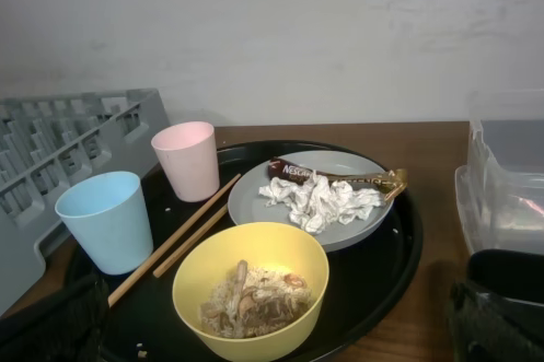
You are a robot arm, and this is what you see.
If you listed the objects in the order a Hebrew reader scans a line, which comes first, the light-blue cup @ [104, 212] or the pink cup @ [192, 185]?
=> The pink cup
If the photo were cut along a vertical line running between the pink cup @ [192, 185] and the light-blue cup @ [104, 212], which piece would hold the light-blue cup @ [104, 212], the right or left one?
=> Left
